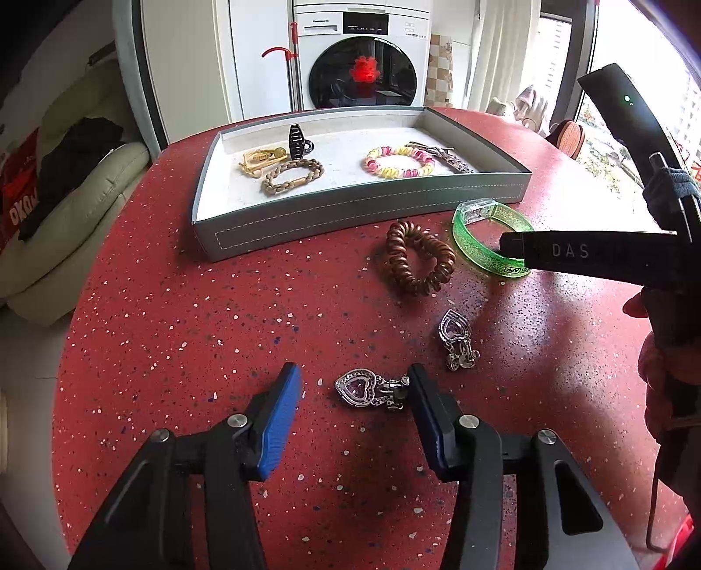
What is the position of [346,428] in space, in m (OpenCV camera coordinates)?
(-0.003, 0.058, 0.113)

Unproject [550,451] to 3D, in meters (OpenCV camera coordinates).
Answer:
(0.060, 0.046, 0.056)

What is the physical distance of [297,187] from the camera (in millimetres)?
220

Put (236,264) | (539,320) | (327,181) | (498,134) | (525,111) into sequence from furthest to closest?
(525,111) > (498,134) > (327,181) > (236,264) > (539,320)

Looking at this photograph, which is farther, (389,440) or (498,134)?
(498,134)

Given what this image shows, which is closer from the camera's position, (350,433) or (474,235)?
(350,433)

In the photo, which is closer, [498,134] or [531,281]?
[531,281]

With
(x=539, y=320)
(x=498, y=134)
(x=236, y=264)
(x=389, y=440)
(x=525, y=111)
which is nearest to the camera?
(x=389, y=440)

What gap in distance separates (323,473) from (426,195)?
18.8 centimetres

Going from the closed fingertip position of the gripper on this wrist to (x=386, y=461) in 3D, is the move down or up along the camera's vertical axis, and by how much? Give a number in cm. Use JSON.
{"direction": "down", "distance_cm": 3.6}

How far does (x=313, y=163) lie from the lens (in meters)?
0.233

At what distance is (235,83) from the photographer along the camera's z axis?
0.783 metres

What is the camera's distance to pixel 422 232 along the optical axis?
174 millimetres

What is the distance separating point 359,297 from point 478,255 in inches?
3.45

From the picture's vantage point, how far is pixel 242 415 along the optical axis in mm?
79

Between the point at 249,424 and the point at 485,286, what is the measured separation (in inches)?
6.08

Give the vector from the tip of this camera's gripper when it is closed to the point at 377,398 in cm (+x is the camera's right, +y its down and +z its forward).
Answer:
(1.1, 1.0, -1.3)

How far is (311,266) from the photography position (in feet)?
0.555

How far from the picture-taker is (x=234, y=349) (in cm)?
13.5

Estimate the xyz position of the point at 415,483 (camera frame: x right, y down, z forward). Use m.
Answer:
(0.027, 0.081, 0.097)

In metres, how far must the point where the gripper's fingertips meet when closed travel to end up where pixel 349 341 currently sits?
0.016

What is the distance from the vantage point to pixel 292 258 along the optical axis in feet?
0.568

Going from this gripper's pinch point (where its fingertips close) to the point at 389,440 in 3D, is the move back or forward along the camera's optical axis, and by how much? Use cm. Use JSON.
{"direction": "back", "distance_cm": 2.1}

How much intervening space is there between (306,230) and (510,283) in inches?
5.69

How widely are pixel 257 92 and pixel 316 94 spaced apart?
26.8cm

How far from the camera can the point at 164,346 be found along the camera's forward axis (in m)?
0.135

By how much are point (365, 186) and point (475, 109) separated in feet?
4.188
